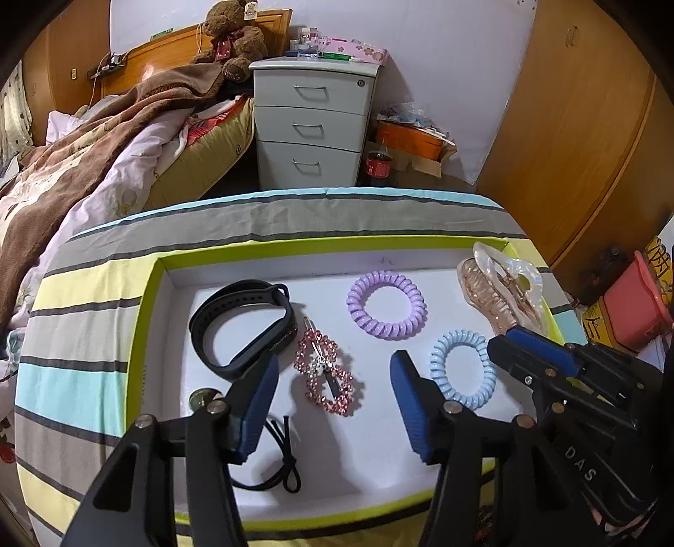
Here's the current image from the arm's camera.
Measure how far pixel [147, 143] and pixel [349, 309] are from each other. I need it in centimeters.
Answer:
62.2 cm
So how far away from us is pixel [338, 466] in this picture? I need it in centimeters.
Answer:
11.3 cm
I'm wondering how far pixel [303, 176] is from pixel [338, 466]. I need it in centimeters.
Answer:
96.0 cm
